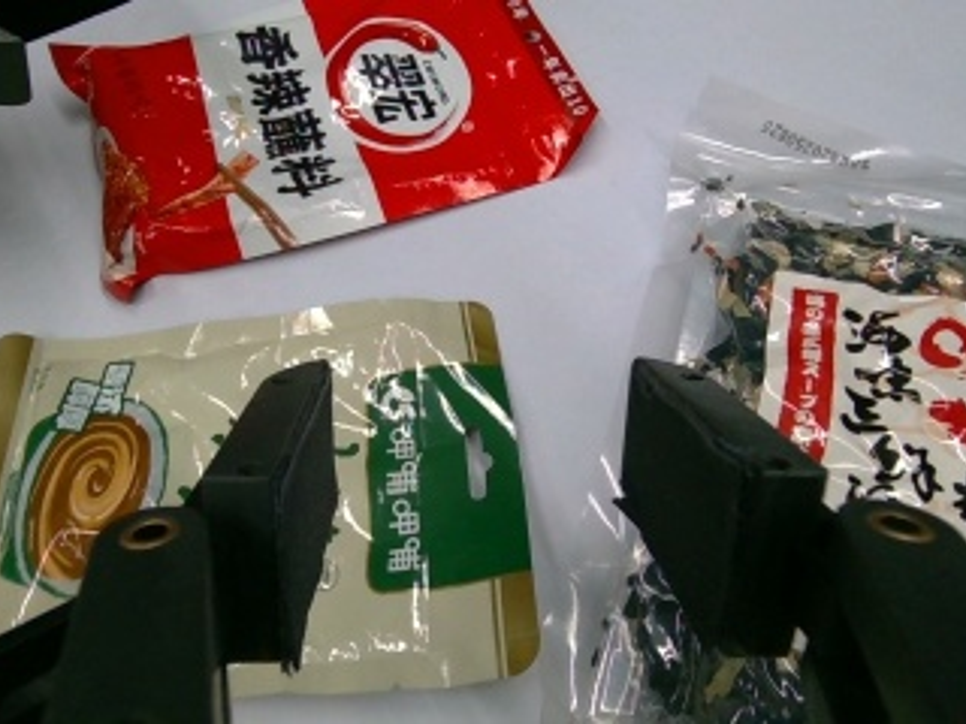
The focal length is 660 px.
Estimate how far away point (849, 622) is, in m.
0.06
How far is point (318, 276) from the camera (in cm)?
25.5
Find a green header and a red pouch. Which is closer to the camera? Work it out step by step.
Green header: at (424, 511), depth ≈ 20.2 cm
Red pouch: at (315, 104), depth ≈ 29.3 cm
Depths: 20.2 < 29.3
Answer: green header
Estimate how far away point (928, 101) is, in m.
0.27
